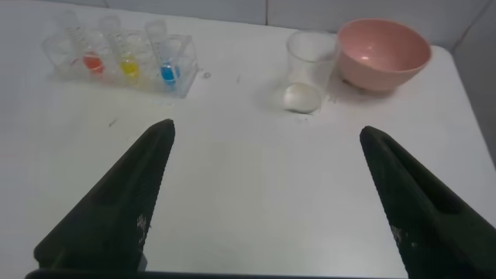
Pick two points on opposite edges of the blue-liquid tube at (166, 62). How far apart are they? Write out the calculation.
Real span ≈ 11.0 cm
Opposite edges: (153, 21), (175, 88)
Span in pixels = √((175 - 153)² + (88 - 21)²) = 71 px
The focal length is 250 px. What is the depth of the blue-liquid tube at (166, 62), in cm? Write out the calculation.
Distance from the camera = focal length × real span / span in pixels = 250 × 11.0 / 71 = 38.7 cm
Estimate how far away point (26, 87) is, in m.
0.464
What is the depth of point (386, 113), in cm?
41.8
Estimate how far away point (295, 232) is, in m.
0.311
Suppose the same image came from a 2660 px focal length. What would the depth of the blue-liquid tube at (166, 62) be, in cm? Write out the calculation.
Distance from the camera = focal length × real span / span in pixels = 2660 × 11.0 / 71 = 412.1 cm
